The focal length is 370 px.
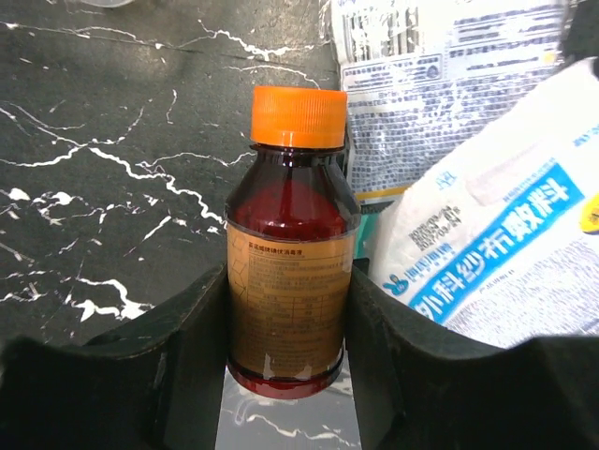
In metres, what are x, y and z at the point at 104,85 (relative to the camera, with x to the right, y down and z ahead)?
(-0.074, -0.056, 0.143)

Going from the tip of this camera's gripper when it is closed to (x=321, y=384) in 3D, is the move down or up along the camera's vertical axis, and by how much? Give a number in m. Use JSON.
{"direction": "down", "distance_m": 0.033}

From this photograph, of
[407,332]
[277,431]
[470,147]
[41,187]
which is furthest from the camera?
[277,431]

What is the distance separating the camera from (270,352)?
0.376ft

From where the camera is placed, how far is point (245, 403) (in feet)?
0.620

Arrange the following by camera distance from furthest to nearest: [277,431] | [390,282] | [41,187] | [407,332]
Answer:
[277,431], [41,187], [390,282], [407,332]

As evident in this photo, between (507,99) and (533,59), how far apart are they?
1.3cm

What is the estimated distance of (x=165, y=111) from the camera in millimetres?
144

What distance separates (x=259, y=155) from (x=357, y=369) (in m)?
0.070

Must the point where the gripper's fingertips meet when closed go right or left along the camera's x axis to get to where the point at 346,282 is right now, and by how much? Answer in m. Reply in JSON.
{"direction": "right", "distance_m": 0.019}

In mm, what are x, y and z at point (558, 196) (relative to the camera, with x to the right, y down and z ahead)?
(85, -10, 116)

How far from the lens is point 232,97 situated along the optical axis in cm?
14.0

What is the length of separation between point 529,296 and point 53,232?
0.663 feet

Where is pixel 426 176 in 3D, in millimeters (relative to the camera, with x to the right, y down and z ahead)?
(44, -17, 119)

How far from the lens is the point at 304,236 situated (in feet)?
0.335

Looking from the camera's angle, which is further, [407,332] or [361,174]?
[361,174]

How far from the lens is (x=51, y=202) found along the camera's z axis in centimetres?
16.3

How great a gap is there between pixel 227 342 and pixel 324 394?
0.259 feet

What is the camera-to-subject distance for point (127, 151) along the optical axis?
151 millimetres

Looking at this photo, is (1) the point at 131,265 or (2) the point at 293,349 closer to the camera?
(2) the point at 293,349

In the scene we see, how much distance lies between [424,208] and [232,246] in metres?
0.065

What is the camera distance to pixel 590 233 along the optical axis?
120 millimetres

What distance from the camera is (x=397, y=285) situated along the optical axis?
0.136 metres

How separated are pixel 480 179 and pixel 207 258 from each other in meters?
0.113

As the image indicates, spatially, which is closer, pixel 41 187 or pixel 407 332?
pixel 407 332

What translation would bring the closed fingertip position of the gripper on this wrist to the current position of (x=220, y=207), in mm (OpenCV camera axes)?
(-29, -27, 6)

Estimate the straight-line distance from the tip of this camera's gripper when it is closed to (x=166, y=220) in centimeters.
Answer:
5.9
